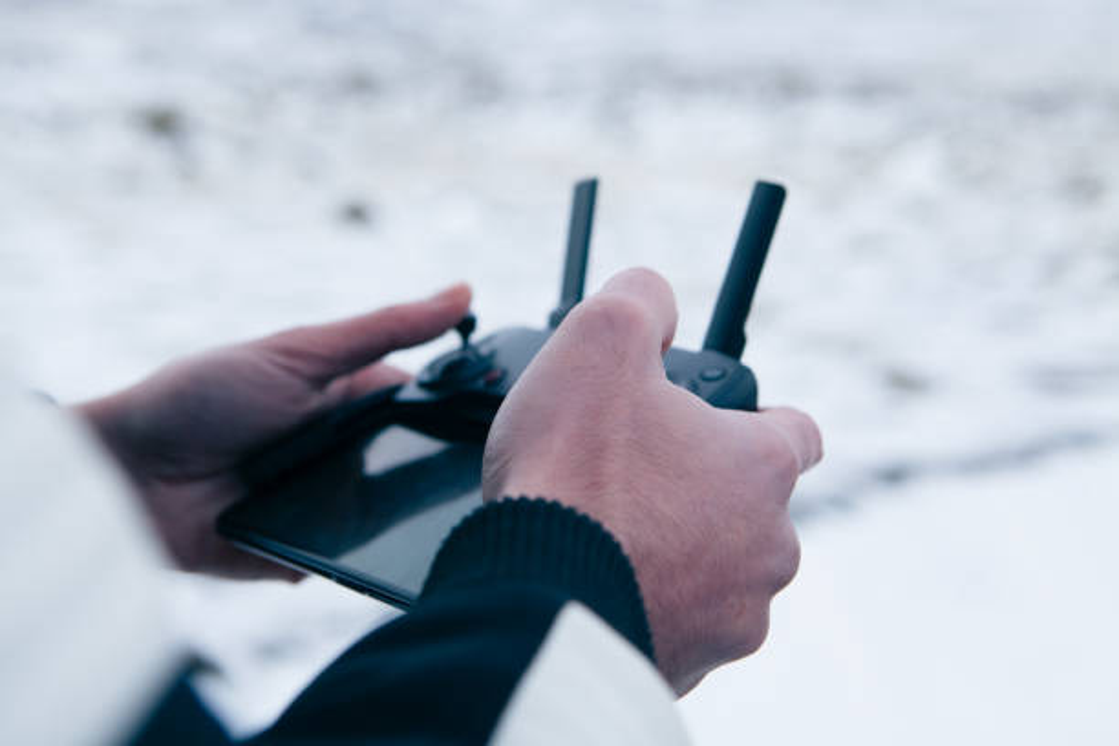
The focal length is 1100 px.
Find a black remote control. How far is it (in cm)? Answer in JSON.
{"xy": [509, 351], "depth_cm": 36.6}
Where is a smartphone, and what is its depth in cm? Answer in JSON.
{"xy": [364, 511], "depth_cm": 33.2}
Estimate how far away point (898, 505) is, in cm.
51.6
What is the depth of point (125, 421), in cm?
41.2
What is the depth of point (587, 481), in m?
0.257
